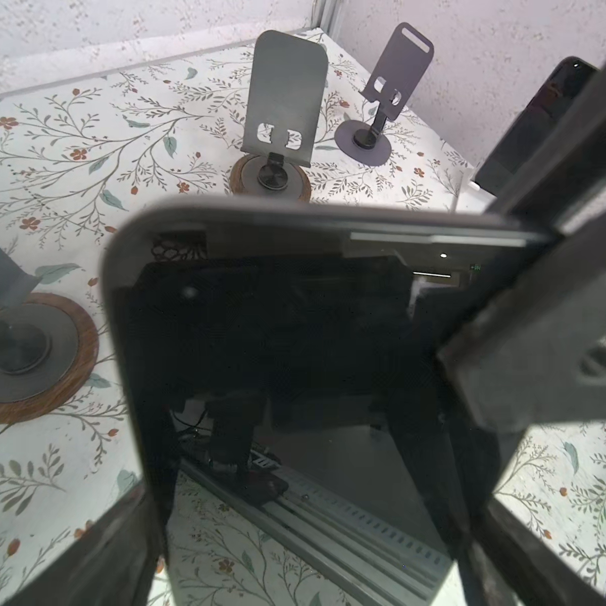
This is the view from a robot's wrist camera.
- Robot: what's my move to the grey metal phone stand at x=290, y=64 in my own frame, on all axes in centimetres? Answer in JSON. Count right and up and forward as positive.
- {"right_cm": -1.4, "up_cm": 12.8, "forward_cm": 30.4}
